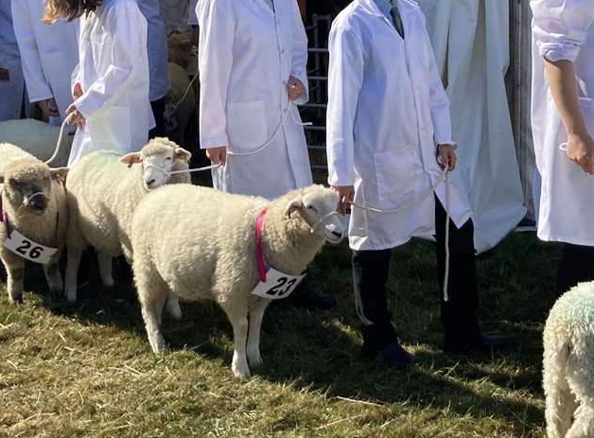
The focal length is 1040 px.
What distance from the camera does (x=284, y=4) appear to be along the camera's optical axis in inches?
195

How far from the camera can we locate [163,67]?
757 centimetres

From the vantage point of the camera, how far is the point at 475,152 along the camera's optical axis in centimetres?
603

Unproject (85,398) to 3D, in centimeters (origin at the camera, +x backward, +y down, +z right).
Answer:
(-449, 74, -86)

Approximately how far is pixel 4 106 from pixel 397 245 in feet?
13.6

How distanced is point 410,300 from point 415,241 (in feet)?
3.23

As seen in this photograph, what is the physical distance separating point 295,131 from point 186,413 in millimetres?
1507

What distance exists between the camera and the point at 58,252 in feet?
18.3

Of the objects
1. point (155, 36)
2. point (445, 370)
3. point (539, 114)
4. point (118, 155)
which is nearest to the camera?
point (539, 114)

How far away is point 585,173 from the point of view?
12.2 ft

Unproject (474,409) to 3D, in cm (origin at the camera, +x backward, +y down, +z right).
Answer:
(-412, 75, 71)

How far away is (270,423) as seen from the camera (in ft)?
13.5

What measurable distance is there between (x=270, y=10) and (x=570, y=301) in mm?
2244

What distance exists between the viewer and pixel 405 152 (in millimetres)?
4296

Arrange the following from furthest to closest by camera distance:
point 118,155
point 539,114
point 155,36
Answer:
1. point 155,36
2. point 118,155
3. point 539,114

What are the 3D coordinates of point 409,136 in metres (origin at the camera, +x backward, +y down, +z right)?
(-4.29, -0.34, 0.47)

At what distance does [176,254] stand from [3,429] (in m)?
0.96

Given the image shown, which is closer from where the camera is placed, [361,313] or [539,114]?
[539,114]

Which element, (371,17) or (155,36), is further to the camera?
(155,36)

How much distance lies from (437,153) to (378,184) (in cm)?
37

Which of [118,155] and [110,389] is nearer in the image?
[110,389]

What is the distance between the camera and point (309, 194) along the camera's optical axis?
4.18 metres

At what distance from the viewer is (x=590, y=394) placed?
3203 mm
